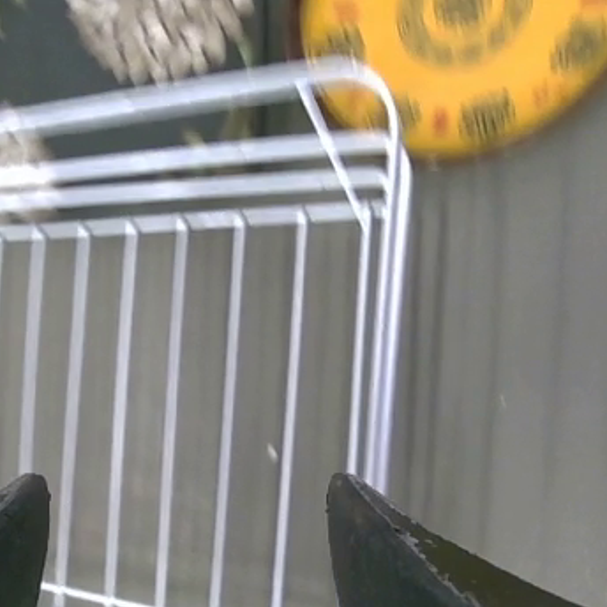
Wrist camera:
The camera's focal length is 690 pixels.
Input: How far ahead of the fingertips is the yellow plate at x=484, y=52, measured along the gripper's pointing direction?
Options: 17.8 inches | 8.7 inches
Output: 8.7 inches
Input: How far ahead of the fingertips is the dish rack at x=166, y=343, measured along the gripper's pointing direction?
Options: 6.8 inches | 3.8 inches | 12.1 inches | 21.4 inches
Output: 6.8 inches
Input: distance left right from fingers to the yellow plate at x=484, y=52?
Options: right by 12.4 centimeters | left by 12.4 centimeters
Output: right by 12.4 centimeters
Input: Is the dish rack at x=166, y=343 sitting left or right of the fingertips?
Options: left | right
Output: left
